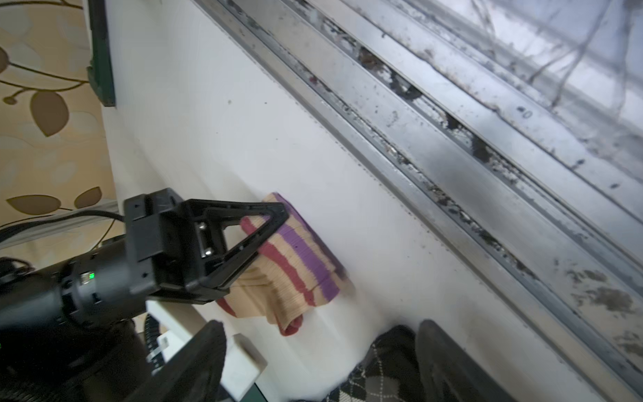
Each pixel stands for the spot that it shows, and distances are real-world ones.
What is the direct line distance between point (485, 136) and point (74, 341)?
28.6 centimeters

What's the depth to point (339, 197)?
17.9 centimeters

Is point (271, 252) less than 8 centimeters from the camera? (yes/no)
No

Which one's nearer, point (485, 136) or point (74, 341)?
Point (485, 136)

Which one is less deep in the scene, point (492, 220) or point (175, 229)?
Point (492, 220)

